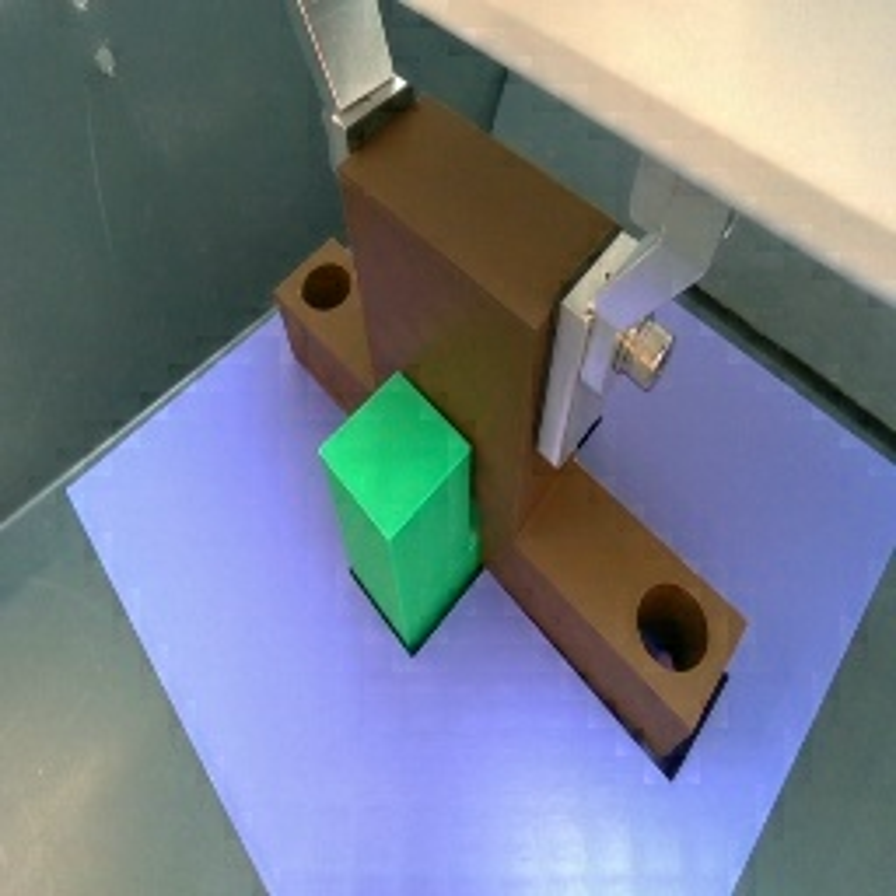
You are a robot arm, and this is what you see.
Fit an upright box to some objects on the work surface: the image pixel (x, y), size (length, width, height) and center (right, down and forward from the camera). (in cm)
- green rectangular block: [400, 474], [3.4, 3.3, 5.4], [-1.3, 1.8, 16.7] cm

